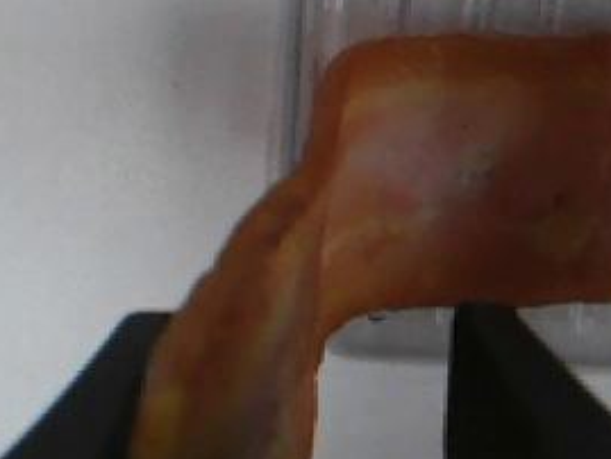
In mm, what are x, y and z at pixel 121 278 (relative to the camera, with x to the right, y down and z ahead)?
(-29, 8, 179)

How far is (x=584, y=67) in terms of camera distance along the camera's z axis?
161 mm

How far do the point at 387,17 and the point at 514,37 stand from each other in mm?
19

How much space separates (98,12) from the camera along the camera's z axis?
16.1 cm

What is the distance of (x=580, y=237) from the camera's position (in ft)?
0.555

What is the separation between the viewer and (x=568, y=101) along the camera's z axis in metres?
0.162

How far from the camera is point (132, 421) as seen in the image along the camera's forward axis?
0.318 feet

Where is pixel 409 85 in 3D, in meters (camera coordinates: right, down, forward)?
(0.015, -0.021, 0.161)

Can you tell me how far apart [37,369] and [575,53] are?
0.098 meters

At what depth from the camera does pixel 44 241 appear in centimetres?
17.6

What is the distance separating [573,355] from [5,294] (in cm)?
9.1

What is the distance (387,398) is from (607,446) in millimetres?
98

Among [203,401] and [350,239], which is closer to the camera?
[203,401]

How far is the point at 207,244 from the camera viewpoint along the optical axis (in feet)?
0.579

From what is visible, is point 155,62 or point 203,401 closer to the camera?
point 203,401

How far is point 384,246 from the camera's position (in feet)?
0.553

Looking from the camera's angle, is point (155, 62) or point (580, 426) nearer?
point (580, 426)

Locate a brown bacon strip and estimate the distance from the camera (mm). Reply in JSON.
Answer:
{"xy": [496, 167], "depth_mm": 166}
